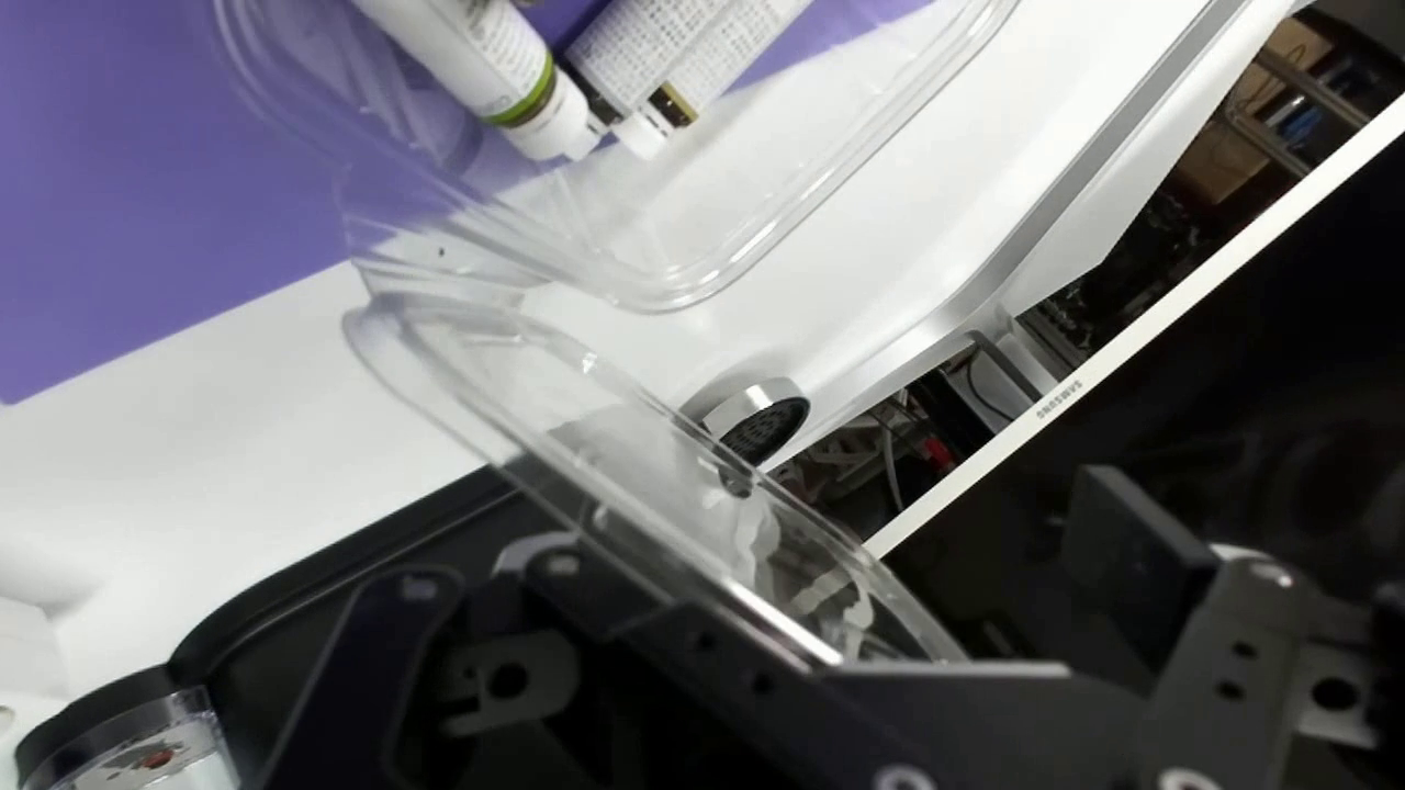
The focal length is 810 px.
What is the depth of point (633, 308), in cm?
37.1
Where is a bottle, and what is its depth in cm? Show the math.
Pixel: (725, 47)
Edge pixels: (692, 47), (730, 85)
Span in pixels = √((730 - 692)² + (85 - 47)²) = 54 px
Real span ≈ 1.7 cm
Depth = focal length · real span / span in pixels = 810 · 1.7 / 54 = 25.5 cm
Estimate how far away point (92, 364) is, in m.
0.223
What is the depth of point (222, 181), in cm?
20.3
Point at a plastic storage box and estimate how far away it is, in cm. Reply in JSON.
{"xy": [637, 228], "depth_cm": 32.3}
